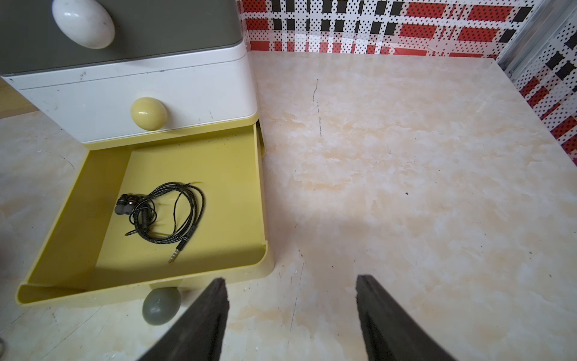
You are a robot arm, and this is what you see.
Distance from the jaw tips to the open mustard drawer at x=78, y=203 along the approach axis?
11.4 cm.

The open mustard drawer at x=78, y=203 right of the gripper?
No.

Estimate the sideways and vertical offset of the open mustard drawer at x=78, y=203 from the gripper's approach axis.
22.5 cm to the left; 3.0 cm down.

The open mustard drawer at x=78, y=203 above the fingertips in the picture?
Yes.

